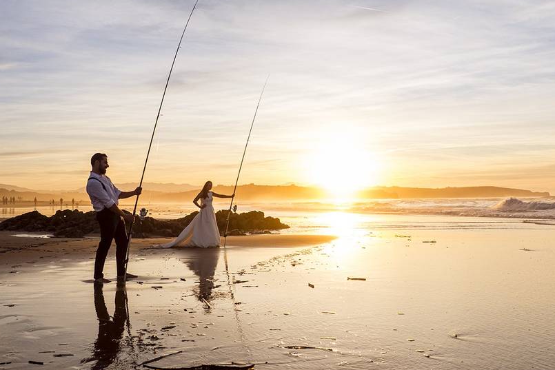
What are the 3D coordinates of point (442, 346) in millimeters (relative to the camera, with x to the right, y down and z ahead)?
(1403, 1375, 4578)

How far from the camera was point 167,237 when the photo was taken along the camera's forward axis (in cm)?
1804

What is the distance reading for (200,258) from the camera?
1142 cm

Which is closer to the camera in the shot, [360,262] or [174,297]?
[174,297]

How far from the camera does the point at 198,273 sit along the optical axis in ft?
30.0

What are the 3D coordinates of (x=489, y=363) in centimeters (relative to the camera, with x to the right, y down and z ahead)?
(162, 137, 413)

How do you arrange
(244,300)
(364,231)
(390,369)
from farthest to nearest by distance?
(364,231) → (244,300) → (390,369)

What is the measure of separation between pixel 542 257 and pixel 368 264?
12.8 feet

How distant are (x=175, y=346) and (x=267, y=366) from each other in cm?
95

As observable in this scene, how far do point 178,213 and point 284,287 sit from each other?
30.0m

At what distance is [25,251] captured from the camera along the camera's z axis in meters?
12.5

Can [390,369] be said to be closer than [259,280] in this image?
Yes

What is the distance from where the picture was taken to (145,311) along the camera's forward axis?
606 cm

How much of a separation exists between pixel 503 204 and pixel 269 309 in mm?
40041

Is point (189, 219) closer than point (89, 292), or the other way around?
point (89, 292)

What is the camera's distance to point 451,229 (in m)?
20.5

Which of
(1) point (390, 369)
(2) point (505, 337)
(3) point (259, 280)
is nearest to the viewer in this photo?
(1) point (390, 369)

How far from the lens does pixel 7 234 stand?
18.1 meters

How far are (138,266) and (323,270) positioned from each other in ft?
11.4

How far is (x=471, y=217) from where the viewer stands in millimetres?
31152

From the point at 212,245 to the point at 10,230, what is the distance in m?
10.7

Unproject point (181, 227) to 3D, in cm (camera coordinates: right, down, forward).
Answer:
(-343, 153, 1933)

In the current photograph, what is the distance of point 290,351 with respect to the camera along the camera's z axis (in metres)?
4.42
